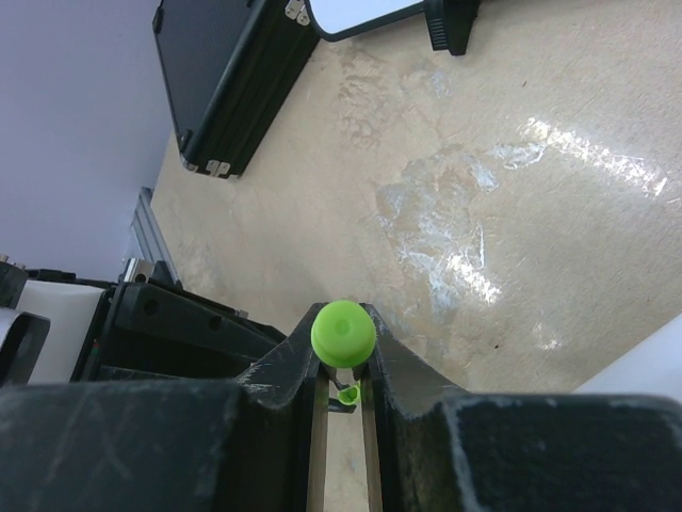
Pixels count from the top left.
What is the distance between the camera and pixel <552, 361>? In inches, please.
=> 7.5 inches.
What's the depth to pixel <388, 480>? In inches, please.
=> 2.5 inches.
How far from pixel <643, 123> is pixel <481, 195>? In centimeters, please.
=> 7.8 centimeters.
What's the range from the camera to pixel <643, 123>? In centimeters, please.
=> 17.2 centimeters.
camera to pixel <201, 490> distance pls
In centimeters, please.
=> 3.2 centimeters.
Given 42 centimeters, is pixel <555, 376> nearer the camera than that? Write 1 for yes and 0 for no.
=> 1
